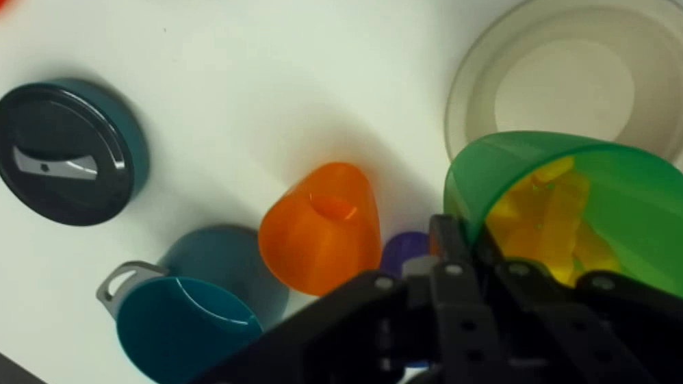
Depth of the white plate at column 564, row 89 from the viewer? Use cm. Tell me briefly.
Measured from the camera, the white plate at column 564, row 89 is 32.6 centimetres away.

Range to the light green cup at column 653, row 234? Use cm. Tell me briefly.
The light green cup at column 653, row 234 appears at a camera distance of 17.2 centimetres.

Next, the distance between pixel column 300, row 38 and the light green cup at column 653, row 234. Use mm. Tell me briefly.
Straight-line distance, pixel column 300, row 38 to the light green cup at column 653, row 234: 249 millimetres.

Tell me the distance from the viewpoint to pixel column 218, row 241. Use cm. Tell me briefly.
From where the picture was taken, pixel column 218, row 241 is about 39.5 centimetres away.

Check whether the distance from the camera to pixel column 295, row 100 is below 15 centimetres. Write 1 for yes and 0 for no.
0

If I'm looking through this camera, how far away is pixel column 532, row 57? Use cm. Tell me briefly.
Seen from the camera, pixel column 532, row 57 lies at a depth of 32.0 centimetres.

